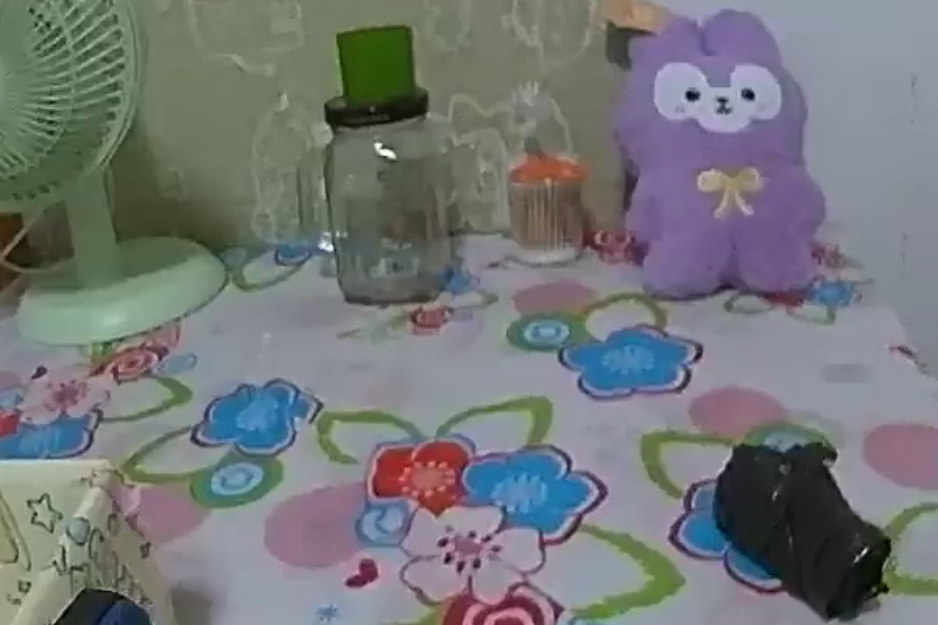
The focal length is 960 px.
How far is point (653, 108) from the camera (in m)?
0.66
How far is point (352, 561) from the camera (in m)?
0.41
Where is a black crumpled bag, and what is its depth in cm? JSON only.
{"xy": [796, 507], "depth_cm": 37.8}
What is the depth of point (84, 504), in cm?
28.8
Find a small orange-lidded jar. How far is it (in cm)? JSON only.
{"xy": [547, 203], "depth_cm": 69.5}
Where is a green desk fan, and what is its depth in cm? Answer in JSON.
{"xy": [2, 102], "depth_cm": 52.1}
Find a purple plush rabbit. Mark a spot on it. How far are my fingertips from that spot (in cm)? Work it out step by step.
Where the fingertips would meet: pixel (561, 590), depth ~ 12.9 cm
Purple plush rabbit: pixel (719, 164), depth ~ 63.8 cm
Forward = object depth - fingertip depth = 63.8 - 12.9 = 50.9 cm
Right of the fingertips ~ 11.1 cm
Down from the fingertips ~ -14.6 cm
Total distance = sqrt(forward**2 + right**2 + down**2) = sqrt(50.9**2 + 11.1**2 + (-14.6)**2) = 54.1 cm
